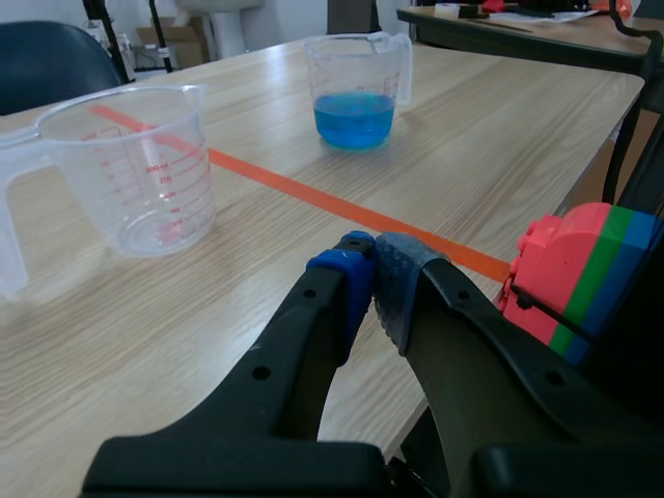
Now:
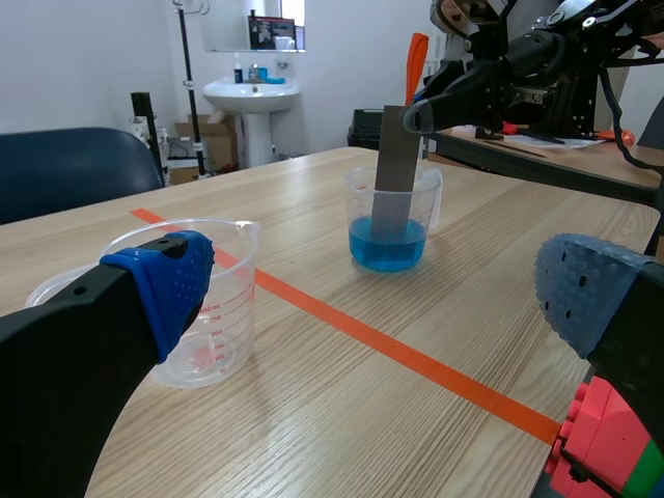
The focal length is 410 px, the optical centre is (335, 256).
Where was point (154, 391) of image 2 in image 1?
[119, 263]
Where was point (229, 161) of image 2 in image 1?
hidden
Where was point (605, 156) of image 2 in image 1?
[596, 28]
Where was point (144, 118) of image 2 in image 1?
[100, 22]
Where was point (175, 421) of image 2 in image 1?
[141, 286]
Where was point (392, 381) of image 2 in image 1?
hidden
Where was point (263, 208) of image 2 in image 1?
[228, 98]
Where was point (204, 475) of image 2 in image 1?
[170, 325]
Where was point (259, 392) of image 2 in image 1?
[223, 257]
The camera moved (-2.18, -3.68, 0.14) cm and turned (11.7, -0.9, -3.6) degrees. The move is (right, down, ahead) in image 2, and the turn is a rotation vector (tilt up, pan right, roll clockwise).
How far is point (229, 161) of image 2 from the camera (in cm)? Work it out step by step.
In image 1: hidden, so can't triangulate
Depth ≈ 257.4 cm
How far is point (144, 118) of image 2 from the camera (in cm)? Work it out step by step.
In image 1: (100, 22)
Lens distortion: small
Without the rotation = (100, 22) rotated by (-11.7, 0.9, 3.6) degrees = (140, 112)
Disparity in y = 112 - 118 = -6 px, too small to triangulate
Depth ≈ 180.2 cm
